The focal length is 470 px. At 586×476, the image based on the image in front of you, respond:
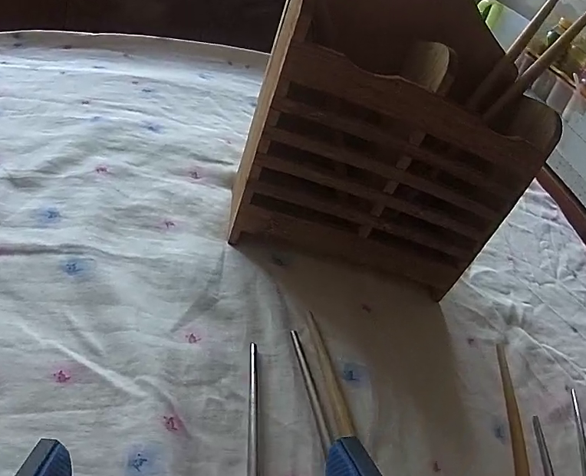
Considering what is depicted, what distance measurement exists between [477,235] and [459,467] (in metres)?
0.126

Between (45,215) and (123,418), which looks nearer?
(123,418)

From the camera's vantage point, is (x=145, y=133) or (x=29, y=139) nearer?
(x=29, y=139)

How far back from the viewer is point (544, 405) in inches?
10.11

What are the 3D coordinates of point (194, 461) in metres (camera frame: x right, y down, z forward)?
(-0.034, 0.080, 0.153)

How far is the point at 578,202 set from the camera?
55.7 centimetres

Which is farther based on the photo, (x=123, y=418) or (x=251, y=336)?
(x=251, y=336)

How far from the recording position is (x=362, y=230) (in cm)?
25.7

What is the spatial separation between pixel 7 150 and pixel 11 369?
0.525ft

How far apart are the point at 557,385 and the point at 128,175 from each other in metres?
0.310

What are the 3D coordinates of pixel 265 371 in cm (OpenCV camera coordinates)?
(-1.1, 5.7, 19.7)

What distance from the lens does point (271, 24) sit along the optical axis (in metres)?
1.172

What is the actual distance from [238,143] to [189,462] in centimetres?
23.7

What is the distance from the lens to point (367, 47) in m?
0.244

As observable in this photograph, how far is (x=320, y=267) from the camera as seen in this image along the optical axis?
26.6 centimetres

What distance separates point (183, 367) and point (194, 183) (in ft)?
0.441

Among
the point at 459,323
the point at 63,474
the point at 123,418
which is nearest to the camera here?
the point at 63,474

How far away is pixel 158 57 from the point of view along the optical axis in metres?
0.423

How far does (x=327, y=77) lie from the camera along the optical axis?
0.659ft

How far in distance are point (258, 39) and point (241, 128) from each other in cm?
95.0

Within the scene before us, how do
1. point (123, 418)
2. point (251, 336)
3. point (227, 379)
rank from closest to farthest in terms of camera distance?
1. point (123, 418)
2. point (227, 379)
3. point (251, 336)

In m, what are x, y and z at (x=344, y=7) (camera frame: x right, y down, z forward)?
(0.033, -0.124, 0.233)

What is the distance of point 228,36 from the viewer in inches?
46.21
